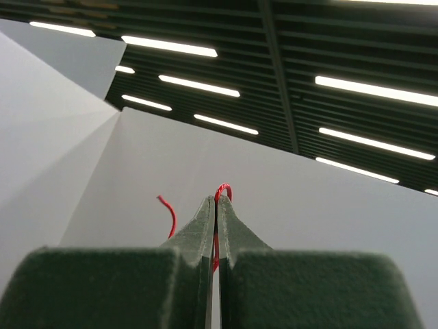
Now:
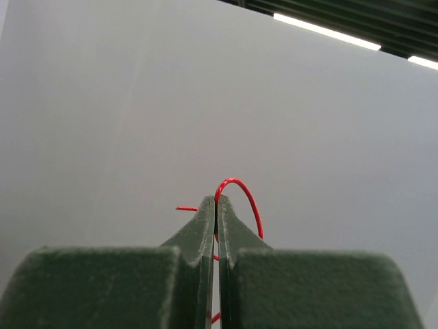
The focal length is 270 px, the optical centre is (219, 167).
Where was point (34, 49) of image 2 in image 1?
[115, 172]
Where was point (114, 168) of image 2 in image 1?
hidden
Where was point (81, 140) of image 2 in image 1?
[135, 244]
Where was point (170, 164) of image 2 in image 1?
hidden
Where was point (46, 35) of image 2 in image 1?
[126, 163]
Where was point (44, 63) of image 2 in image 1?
[120, 182]
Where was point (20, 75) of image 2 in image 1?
[102, 190]
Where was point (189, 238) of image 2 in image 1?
on the gripper
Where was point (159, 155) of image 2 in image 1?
hidden
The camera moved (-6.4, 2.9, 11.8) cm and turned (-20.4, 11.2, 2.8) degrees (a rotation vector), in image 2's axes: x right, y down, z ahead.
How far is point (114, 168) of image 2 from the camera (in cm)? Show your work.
Match in image 1: hidden, so can't triangulate
Depth: about 66.8 cm
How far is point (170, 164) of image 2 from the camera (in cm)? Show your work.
Match in image 1: hidden, so can't triangulate
Depth: about 64.8 cm
